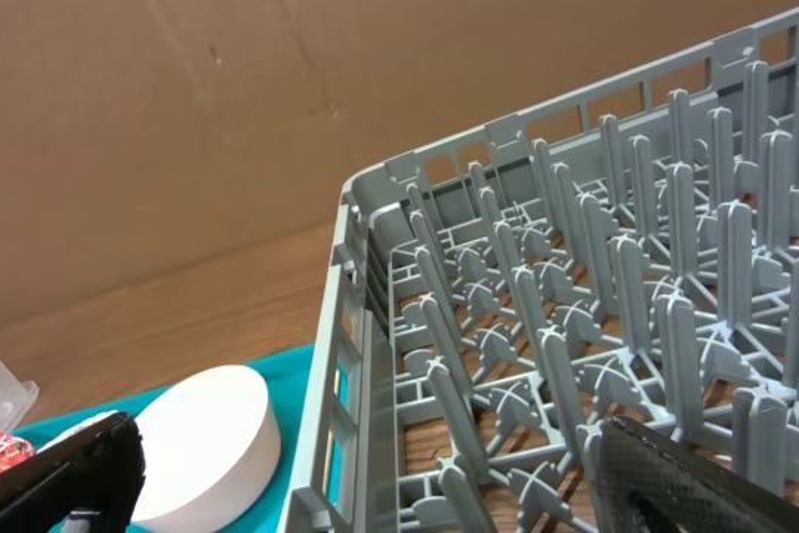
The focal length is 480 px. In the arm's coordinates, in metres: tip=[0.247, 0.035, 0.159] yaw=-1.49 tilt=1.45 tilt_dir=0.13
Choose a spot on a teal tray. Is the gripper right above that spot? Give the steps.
Teal tray: pixel (281, 369)
Where the gripper would land: below the picture
Gap right in the picture ≈ -0.147 m
Gap up in the picture ≈ 0.236 m
Picture right, in the arm's axes = (cos(yaw), sin(yaw)) = (cos(-1.49), sin(-1.49)) = (0.081, -0.997)
Picture up, in the arm's axes = (-sin(yaw), cos(yaw)) = (0.997, 0.081)
Move = gap right × picture right + gap up × picture up = -0.147 × (0.081, -0.997) + 0.236 × (0.997, 0.081) = (0.223, 0.166) m
New position = tip + move = (0.247, 0.035) + (0.223, 0.166) = (0.470, 0.201) m
Length of the move = √(0.223² + 0.166²) = 0.278 m
Lined up (within 0.02 m)? 0.278 ≥ 0.02, so no
